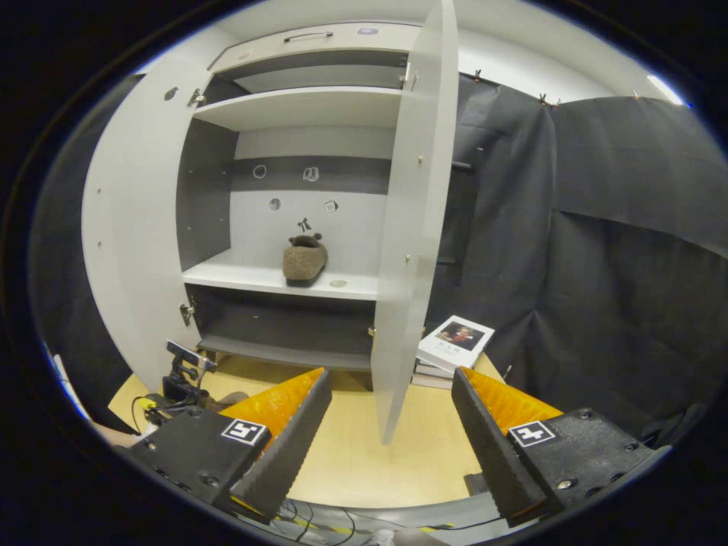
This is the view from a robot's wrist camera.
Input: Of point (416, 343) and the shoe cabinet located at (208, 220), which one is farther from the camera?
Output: The shoe cabinet located at (208, 220).
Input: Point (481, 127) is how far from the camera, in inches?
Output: ~31.0 in.
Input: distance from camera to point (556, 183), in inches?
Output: ~30.7 in.
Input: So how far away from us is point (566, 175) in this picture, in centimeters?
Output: ~70.6 cm.
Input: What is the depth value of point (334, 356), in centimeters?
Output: ~54.8 cm.
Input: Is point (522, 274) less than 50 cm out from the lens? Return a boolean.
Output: False
